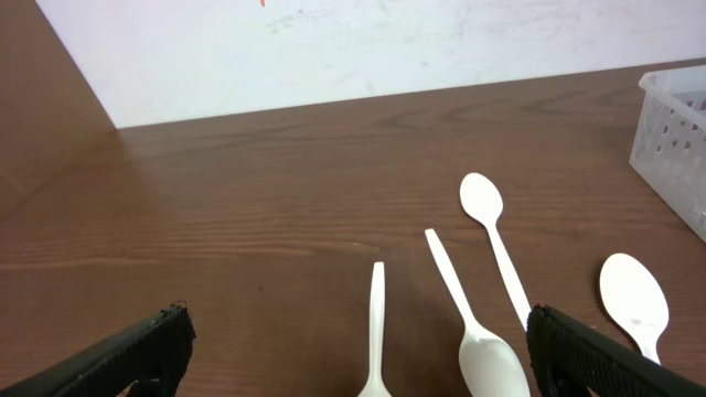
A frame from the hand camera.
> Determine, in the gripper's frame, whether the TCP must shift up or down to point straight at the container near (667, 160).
down
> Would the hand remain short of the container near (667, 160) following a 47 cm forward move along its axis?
nope
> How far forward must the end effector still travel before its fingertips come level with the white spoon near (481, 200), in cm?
24 cm
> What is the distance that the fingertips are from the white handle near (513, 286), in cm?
22 cm
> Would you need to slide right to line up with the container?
yep
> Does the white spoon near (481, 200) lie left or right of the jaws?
right
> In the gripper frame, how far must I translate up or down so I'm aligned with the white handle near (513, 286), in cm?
11 cm down
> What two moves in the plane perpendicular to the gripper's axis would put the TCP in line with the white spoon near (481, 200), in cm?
12 cm right; 8 cm down
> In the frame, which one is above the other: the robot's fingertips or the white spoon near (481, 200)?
the white spoon near (481, 200)
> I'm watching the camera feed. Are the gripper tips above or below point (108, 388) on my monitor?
above
